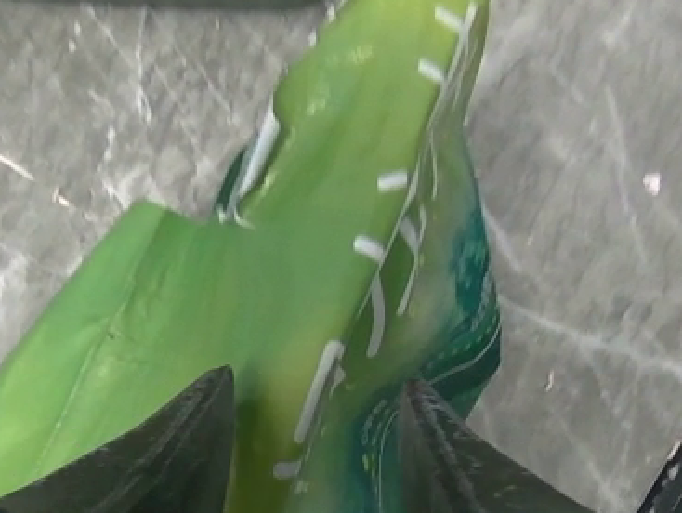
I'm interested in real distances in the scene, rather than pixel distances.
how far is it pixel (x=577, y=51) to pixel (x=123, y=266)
Roughly 281 mm
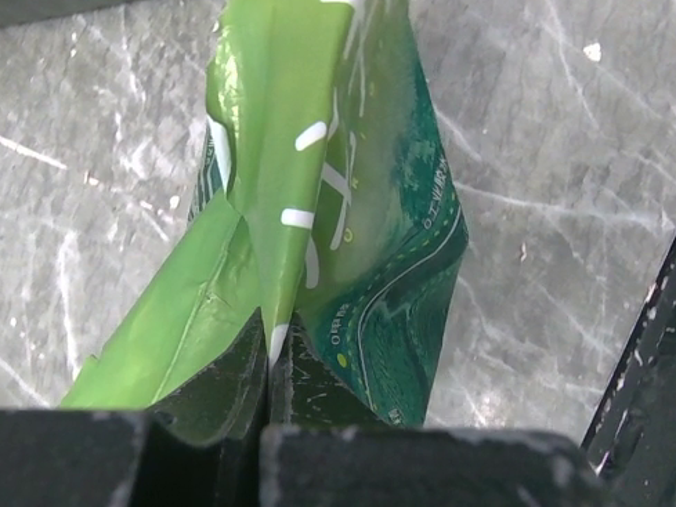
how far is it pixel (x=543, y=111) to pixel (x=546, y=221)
Roughly 59 mm
